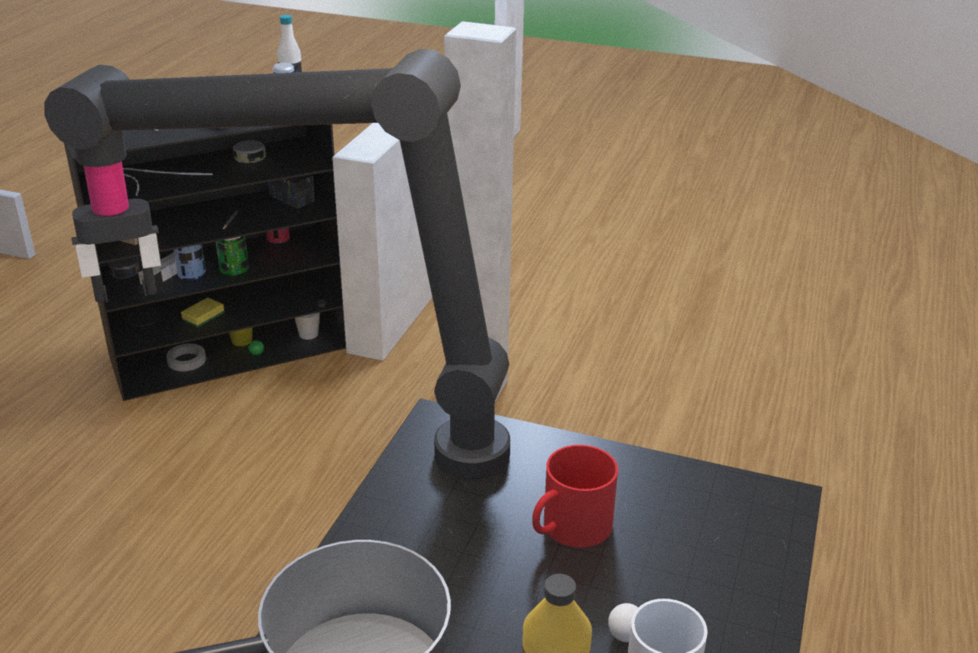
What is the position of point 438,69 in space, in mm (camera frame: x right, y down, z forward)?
(-57, -294, 1243)

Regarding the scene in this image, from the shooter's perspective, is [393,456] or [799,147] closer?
[393,456]

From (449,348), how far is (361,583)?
0.325m

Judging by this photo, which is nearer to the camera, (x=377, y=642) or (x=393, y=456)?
(x=377, y=642)

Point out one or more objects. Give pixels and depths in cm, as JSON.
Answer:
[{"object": "mug", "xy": [578, 506], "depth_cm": 134.1}]

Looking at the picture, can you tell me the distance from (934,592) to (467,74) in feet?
5.179

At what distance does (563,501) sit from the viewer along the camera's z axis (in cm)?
134.6

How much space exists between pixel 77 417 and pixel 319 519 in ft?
2.655

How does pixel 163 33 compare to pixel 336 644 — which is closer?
pixel 336 644

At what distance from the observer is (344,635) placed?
1246mm

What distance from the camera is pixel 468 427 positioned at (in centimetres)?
146.3

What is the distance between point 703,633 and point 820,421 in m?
1.928

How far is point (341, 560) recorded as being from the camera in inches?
48.32

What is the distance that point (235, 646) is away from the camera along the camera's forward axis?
3.555 ft

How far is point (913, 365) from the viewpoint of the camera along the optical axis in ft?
10.449

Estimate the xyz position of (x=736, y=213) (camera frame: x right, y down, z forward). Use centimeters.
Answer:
(91.7, -41.7, 401.7)

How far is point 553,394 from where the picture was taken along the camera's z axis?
304.3 centimetres

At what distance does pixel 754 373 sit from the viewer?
3.140m
